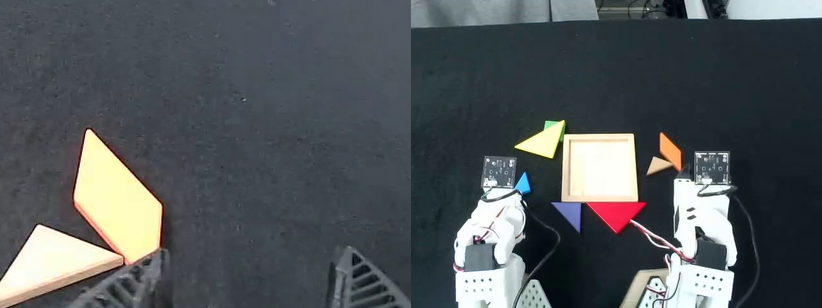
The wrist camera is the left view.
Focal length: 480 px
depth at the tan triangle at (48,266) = 167 mm
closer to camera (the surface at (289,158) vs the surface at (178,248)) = The surface at (178,248)
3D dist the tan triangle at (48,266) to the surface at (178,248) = 47 mm
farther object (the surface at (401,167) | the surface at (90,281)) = The surface at (401,167)
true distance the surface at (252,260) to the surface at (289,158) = 50 mm
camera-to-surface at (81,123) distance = 206 mm
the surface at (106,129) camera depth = 206 mm
